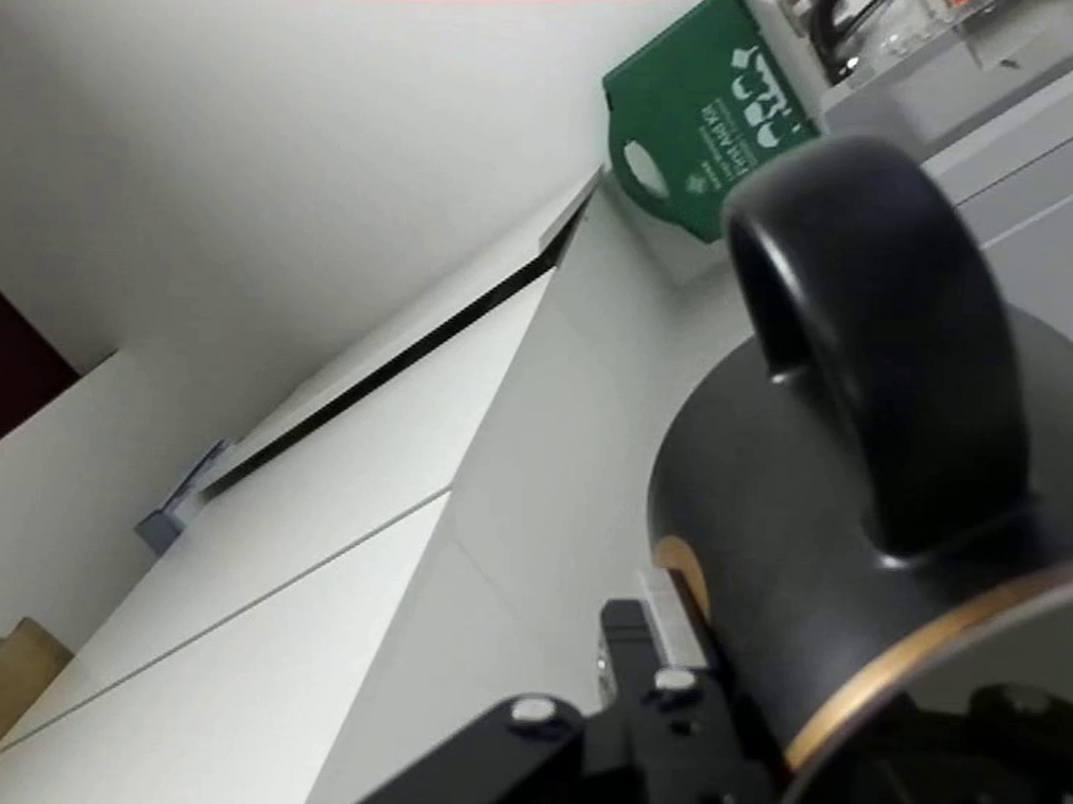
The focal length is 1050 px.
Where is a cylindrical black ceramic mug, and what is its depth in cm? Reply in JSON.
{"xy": [949, 521], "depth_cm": 11.8}
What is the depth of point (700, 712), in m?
0.123
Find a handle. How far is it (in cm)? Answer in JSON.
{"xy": [852, 250], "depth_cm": 11.6}
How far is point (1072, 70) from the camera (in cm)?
59.7
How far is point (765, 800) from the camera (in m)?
0.100
